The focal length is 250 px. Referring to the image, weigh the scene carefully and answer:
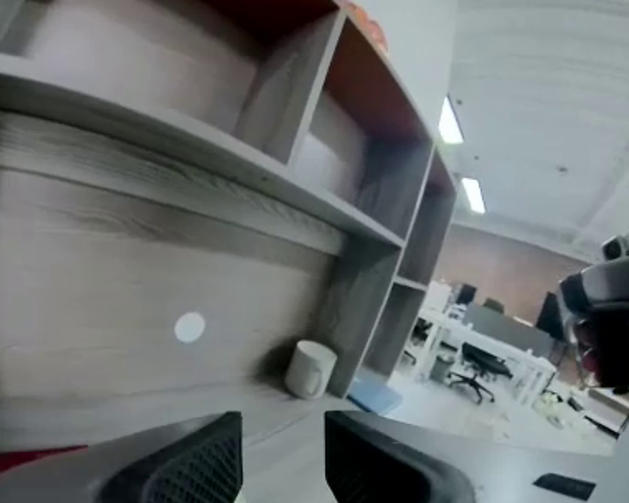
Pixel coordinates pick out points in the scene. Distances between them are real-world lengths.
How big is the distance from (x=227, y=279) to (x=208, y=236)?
0.245ft

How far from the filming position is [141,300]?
0.879ft

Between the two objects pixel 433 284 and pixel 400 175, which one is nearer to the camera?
pixel 400 175

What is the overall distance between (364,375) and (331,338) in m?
0.19

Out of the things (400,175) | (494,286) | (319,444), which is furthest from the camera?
(494,286)

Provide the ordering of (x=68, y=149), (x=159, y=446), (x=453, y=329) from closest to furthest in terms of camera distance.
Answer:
(x=159, y=446)
(x=68, y=149)
(x=453, y=329)

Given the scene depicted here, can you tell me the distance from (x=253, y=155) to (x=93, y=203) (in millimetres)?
184

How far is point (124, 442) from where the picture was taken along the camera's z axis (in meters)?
0.05

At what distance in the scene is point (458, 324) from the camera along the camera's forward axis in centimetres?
228.4

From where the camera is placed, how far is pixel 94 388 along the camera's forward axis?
226mm

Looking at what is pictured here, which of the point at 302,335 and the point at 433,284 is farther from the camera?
the point at 433,284

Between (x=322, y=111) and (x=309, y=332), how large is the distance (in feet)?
1.47

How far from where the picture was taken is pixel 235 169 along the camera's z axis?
24.4cm

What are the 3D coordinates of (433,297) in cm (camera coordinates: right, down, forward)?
(128.5, 46.5, 258.3)

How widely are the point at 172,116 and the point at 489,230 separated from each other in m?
5.63

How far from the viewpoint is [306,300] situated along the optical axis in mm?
510

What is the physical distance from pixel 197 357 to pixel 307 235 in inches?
11.12

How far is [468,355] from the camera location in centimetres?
262.5

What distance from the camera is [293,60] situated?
268 mm

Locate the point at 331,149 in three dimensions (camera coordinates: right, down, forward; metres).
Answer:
(0.033, -0.190, 0.461)

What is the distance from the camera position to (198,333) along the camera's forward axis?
342 millimetres

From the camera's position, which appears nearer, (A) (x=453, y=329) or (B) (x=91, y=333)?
(B) (x=91, y=333)

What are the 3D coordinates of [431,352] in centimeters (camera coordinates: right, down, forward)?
(148.1, 119.4, 284.1)
